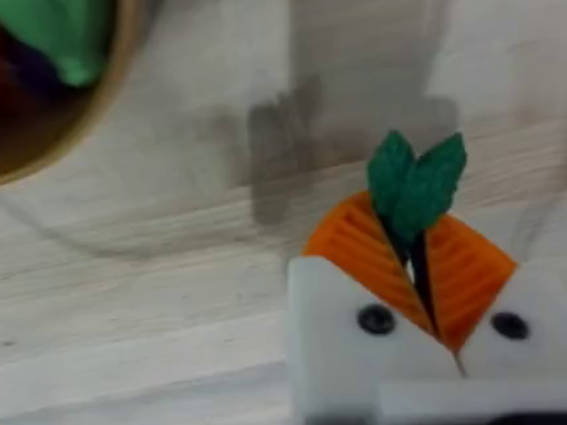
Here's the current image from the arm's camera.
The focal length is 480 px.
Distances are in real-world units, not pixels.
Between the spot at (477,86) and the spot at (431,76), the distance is 25 mm.
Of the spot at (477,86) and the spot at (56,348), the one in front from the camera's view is the spot at (477,86).
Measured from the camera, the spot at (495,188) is 271 mm away.
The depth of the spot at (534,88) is 248 mm.
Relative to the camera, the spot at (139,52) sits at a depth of 230 mm.
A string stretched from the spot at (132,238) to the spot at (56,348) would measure 95 mm.
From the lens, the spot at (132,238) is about 271 mm away.
